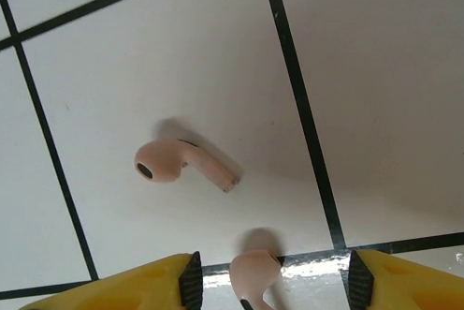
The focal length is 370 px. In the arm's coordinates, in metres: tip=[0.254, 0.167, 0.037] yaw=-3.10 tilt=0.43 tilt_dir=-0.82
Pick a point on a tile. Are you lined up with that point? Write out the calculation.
Tile: at (416, 94)
Spot straight below the gripper: (298, 229)
Error right in the image ~ 0.035 m
Error up in the image ~ 0.044 m
Image right, in the arm's axes = (cos(yaw), sin(yaw)) = (cos(-3.10), sin(-3.10)) = (-0.999, -0.042)
Image up, in the arm's axes = (-sin(yaw), cos(yaw)) = (0.042, -0.999)
Move = error right * image right + error up * image up = 0.035 * (-0.999, -0.042) + 0.044 * (0.042, -0.999) = (-0.033, -0.045) m
New position = tip + move = (0.254, 0.167) + (-0.033, -0.045) = (0.221, 0.122) m
Distance to move = sqrt((-0.033)**2 + (-0.045)**2) = 0.056 m
Lined up (within 0.02 m)? 0.056 >= 0.02, so no
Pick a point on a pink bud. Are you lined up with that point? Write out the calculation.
Pink bud: at (259, 288)
Spot straight below the gripper: (298, 229)
Error right in the image ~ -0.011 m
Error up in the image ~ -0.019 m
Image right, in the arm's axes = (cos(yaw), sin(yaw)) = (cos(-3.10), sin(-3.10)) = (-0.999, -0.042)
Image up, in the arm's axes = (-sin(yaw), cos(yaw)) = (0.042, -0.999)
Move = error right * image right + error up * image up = -0.011 * (-0.999, -0.042) + (-0.019) * (0.042, -0.999) = (0.010, 0.019) m
New position = tip + move = (0.254, 0.167) + (0.010, 0.019) = (0.264, 0.186) m
Distance to move = sqrt(0.010**2 + 0.019**2) = 0.021 m
Lined up (within 0.02 m)? 0.021 >= 0.02, so no
